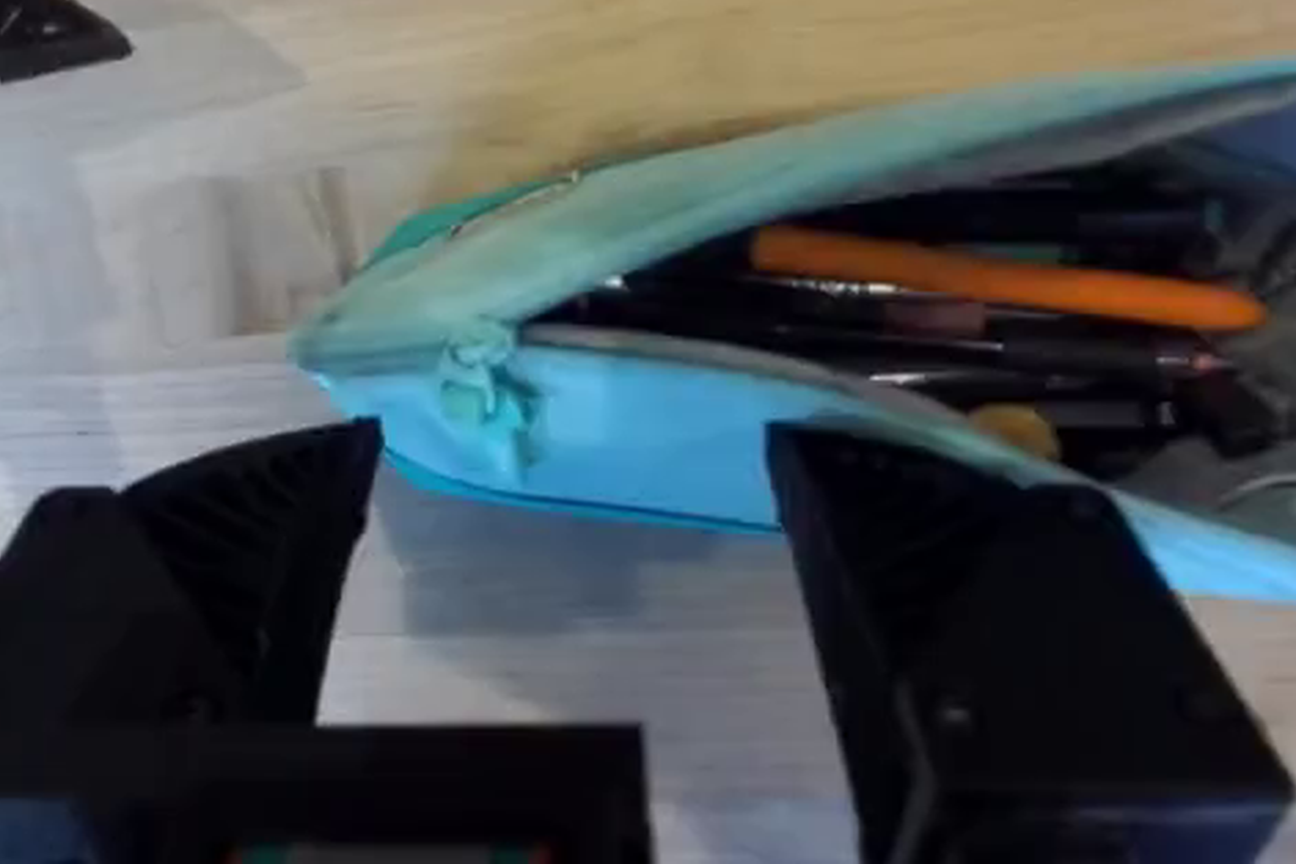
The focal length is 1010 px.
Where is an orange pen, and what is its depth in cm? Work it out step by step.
Location: (1005, 276)
Edges: (752, 247), (1265, 315)
Size in the image = sqrt((1265 - 752)^2 + (315 - 247)^2) = 517 px
Physical size ≈ 11.3 cm
Depth = focal length * physical size / size in the image = 1010 * 11.3 / 517 = 22.1 cm
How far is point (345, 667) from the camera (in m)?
0.298
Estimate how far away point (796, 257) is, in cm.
22.2
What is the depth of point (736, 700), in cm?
28.0
